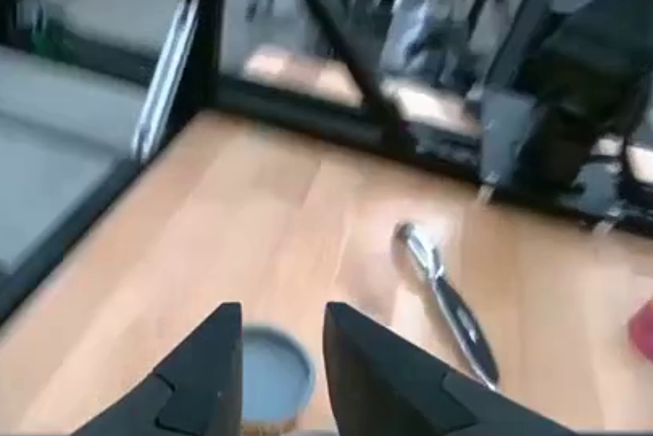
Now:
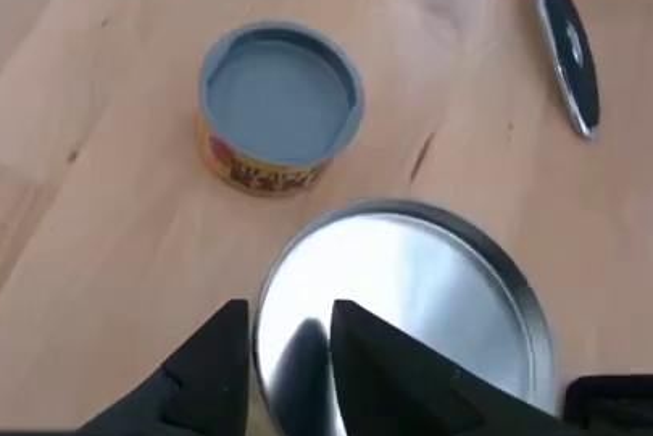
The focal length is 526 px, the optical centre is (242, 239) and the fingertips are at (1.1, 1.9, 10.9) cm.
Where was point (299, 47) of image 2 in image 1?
[272, 344]
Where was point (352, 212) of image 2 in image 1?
out of view
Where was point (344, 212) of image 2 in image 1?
out of view
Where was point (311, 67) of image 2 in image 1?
[279, 353]
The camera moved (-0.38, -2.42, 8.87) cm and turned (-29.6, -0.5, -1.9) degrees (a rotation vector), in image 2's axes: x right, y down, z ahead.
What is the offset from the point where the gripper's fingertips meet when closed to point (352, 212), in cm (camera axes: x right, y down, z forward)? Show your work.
Same point in image 1: out of view, so can't triangulate
Estimated depth ≈ 12.1 cm
Right of the camera = (x − centre x) × depth / focal length = (352 − 242) × 12.1 / 526 = 2.5 cm
Down from the camera = (y − centre y) × depth / focal length = (212 − 239) × 12.1 / 526 = -0.6 cm
Offset = (right, down, depth) − fingertips = (2.5, -0.6, 12.1) − (1.1, 1.9, 10.9) = (1.4, -2.5, 1.2) cm
Would the fingertips close on that exact spot? no
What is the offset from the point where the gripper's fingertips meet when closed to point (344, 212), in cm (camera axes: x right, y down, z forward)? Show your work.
Same point in image 1: out of view, so can't triangulate
Estimated depth ≈ 12.0 cm
Right of the camera = (x − centre x) × depth / focal length = (344 − 242) × 12.0 / 526 = 2.3 cm
Down from the camera = (y − centre y) × depth / focal length = (212 − 239) × 12.0 / 526 = -0.6 cm
Offset = (right, down, depth) − fingertips = (2.3, -0.6, 12.0) − (1.1, 1.9, 10.9) = (1.2, -2.5, 1.1) cm
Would the fingertips close on that exact spot? no
